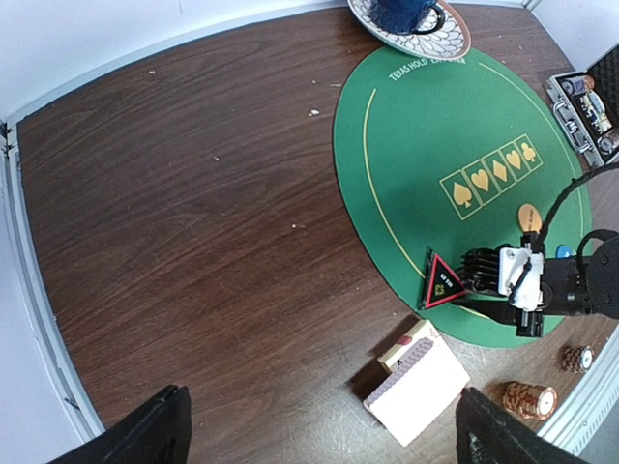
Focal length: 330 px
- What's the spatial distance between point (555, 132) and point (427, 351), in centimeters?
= 48.0
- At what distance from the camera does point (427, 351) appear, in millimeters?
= 293
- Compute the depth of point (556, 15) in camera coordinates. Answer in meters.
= 0.561
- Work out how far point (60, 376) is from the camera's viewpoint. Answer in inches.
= 10.9
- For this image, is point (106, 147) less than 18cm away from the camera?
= Nope
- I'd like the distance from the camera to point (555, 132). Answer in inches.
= 18.3
